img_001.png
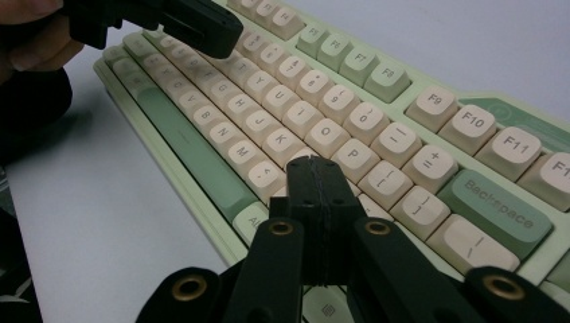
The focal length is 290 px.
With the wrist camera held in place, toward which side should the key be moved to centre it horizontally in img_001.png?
Left

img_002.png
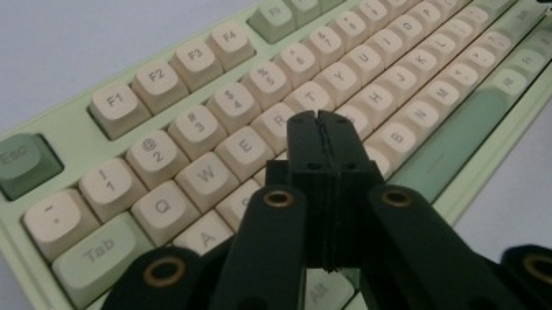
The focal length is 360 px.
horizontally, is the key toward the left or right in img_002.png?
Left

